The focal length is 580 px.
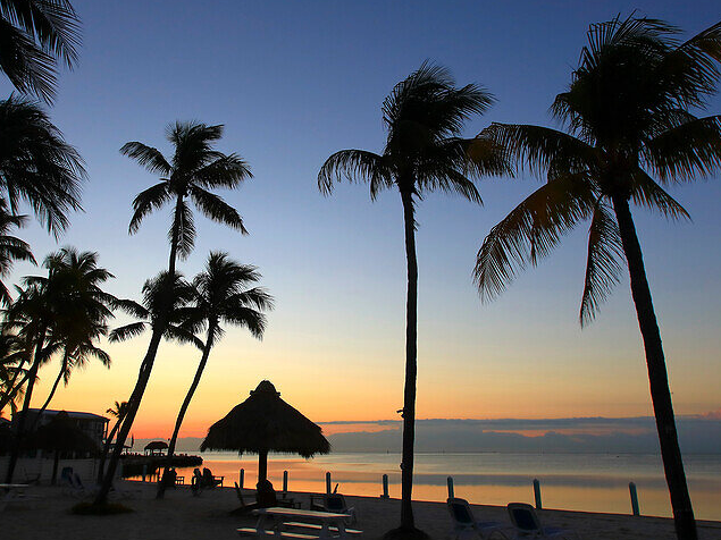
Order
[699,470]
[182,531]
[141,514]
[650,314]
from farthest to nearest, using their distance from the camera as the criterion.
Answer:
[699,470] > [141,514] > [182,531] > [650,314]

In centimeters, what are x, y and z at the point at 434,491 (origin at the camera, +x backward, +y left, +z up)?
(-3424, -410, -1278)

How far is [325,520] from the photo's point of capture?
10.7 meters

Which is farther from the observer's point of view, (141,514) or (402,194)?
(141,514)

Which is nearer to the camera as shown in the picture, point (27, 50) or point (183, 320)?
point (27, 50)

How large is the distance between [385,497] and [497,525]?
33.8 feet

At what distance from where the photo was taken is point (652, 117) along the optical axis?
26.7ft

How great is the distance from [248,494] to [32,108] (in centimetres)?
1500

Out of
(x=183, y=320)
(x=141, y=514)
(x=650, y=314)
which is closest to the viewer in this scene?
(x=650, y=314)

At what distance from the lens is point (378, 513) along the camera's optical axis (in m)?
16.6

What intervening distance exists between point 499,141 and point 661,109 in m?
2.11

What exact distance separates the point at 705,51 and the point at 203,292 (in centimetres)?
2398

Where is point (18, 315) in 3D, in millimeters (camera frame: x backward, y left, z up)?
(-20232, 12611, -1696)

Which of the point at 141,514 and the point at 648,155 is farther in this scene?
the point at 141,514

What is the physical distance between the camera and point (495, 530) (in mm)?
11119

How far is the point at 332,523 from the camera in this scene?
12346 millimetres

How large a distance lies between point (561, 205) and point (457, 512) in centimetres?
669

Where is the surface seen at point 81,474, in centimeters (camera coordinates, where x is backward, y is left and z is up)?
(-2935, 1471, -1075)

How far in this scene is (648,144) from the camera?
8155 millimetres

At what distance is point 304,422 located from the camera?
56.9ft

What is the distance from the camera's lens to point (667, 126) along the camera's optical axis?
8318 millimetres

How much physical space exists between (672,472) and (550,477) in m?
53.0

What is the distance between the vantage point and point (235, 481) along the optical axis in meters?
39.6
